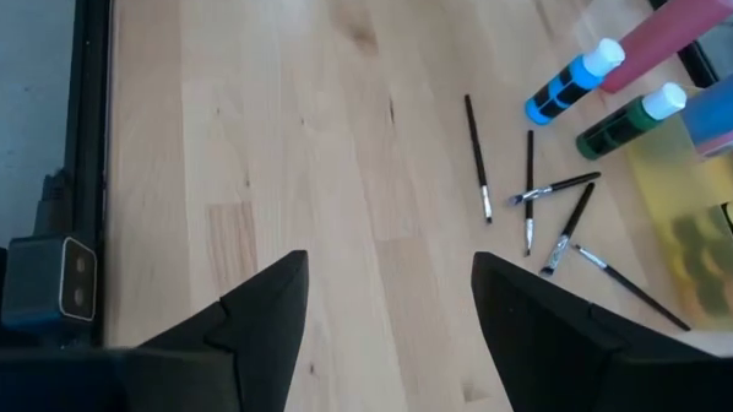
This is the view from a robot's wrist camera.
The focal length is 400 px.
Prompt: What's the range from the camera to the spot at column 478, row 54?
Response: ~44.6 centimeters.

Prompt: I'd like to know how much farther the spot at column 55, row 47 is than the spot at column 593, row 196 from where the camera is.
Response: ~73.7 centimeters.

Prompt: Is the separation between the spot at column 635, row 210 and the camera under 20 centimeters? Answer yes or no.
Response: No.

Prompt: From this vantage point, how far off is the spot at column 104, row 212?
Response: ~27.1 centimeters.

